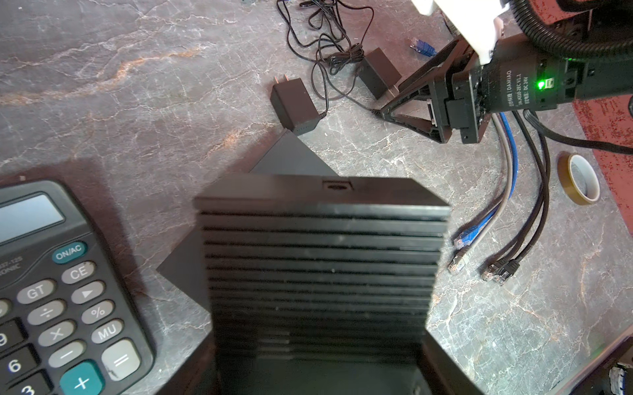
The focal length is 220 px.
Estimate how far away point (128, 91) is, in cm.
21.1
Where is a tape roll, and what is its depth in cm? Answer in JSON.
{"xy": [568, 159], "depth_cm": 40.9}
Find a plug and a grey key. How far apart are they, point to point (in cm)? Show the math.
Plug: pixel (291, 100), depth ≈ 23.5 cm
Grey key: pixel (119, 357), depth ≈ 15.3 cm
Difference in the image plane ≈ 22.6 cm
Depth difference = 23.5 − 15.3 = 8.2 cm
Distance = √(difference in the image plane² + depth difference²) = √(22.6² + 8.2²) = 24.0 cm
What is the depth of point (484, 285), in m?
0.295
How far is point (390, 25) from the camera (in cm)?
35.8
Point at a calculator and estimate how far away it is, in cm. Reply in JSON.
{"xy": [75, 347], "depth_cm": 14.5}
